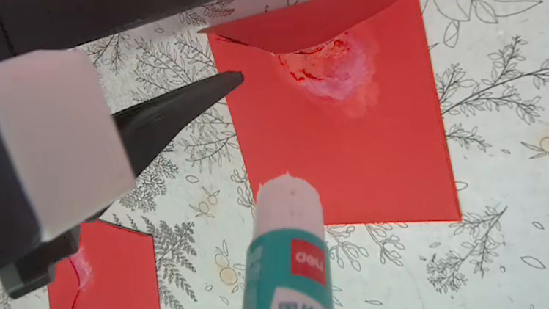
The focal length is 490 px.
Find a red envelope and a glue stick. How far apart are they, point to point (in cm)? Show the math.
Red envelope: pixel (341, 133), depth ≈ 24.2 cm
Glue stick: pixel (286, 268), depth ≈ 8.8 cm
Difference across the image ≈ 2.9 cm
Depth difference = 24.2 − 8.8 = 15.4 cm
Straight-line distance = √(difference across the image² + depth difference²) = √(2.9² + 15.4²) = 15.7 cm
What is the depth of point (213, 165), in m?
0.283
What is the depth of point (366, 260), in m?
0.255
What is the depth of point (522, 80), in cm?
20.0
